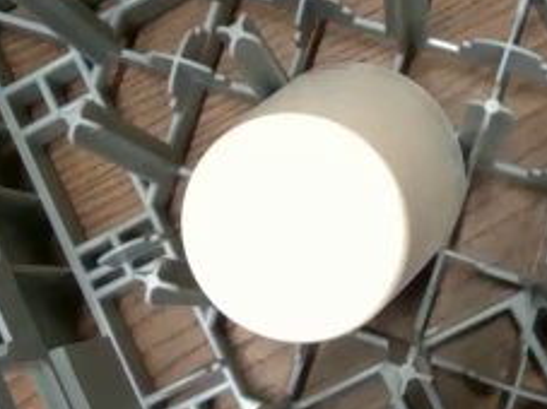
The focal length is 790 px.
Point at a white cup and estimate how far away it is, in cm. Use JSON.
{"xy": [328, 186], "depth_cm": 18.4}
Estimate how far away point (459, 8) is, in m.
0.300
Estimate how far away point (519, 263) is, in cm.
29.1
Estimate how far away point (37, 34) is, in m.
0.316
